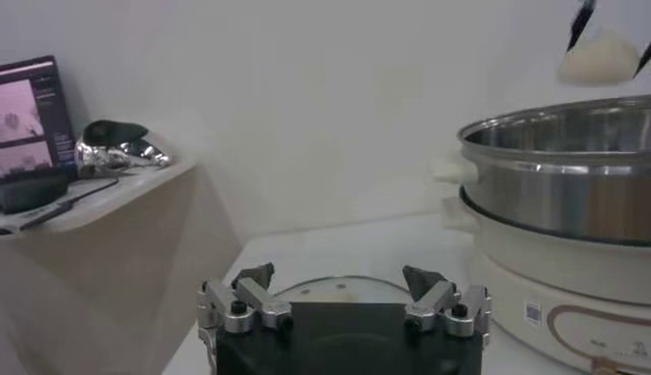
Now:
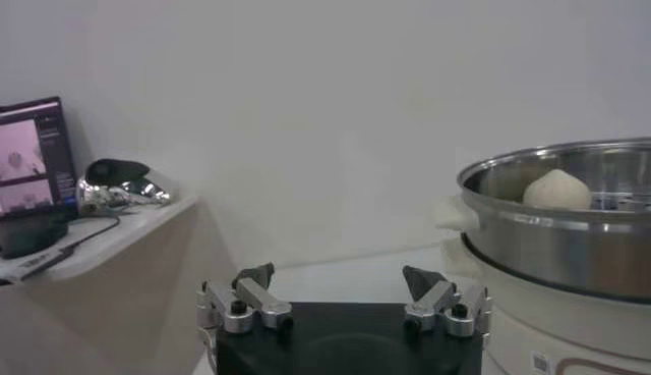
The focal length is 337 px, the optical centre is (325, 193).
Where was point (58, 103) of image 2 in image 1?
[53, 62]
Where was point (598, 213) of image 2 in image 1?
[599, 155]
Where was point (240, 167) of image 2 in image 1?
[239, 131]
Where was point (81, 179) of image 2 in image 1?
[80, 141]
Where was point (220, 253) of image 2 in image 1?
[219, 217]
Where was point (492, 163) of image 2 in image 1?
[494, 122]
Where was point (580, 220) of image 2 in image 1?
[580, 164]
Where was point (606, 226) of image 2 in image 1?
[607, 169]
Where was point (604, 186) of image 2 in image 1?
[607, 145]
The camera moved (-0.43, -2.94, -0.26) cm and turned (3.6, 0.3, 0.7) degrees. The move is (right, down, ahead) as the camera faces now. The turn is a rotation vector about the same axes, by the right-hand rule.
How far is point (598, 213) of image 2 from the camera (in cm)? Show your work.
Same point in image 1: (599, 155)
Lens distortion: small
Corrected for the turn = (599, 155) rotated by (-3.6, -0.3, -0.7) degrees = (594, 173)
Parallax in y = 173 - 213 = -40 px
Pixels from centre = 173 - 193 = -20 px
Depth = (focal length * move down - pixels from centre * move ahead) / parallax = (337 * (-2.94) - (-20) * (-0.26)) / (-40) = (-990.78 - 5.2) / (-40) = -995.98 / (-40) = 24.9 cm
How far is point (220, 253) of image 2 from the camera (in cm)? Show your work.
Same point in image 1: (219, 217)
Lens distortion: small
Corrected for the turn = (219, 217) rotated by (-3.6, -0.3, -0.7) degrees = (217, 240)
Parallax in y = 240 - 253 = -13 px
Pixels from centre = 240 - 193 = 47 px
Depth = (focal length * move down - pixels from centre * move ahead) / parallax = (337 * (-2.94) - 47 * (-0.26)) / (-13) = (-990.78 - (-12.22)) / (-13) = -978.56 / (-13) = 75.3 cm
